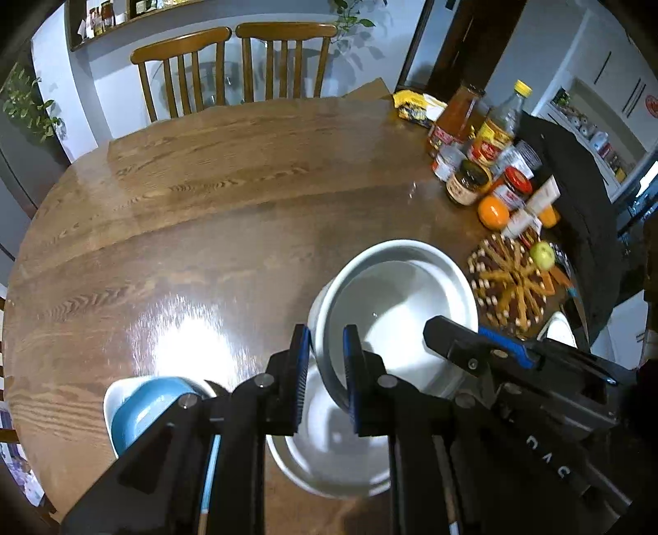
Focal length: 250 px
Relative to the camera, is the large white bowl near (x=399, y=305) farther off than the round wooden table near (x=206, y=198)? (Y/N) N
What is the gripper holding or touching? Its jaws are on either side of a white bowl's rim, but a firm grip isn't clear.
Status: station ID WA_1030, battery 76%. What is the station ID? WA_1030
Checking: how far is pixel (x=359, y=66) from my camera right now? Maybe 107.2 centimetres.
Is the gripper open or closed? The gripper is open, with a gap between its two jaws.
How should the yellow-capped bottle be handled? Grip its body and keep it upright.
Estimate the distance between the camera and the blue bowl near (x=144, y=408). Around 17.3 centimetres.
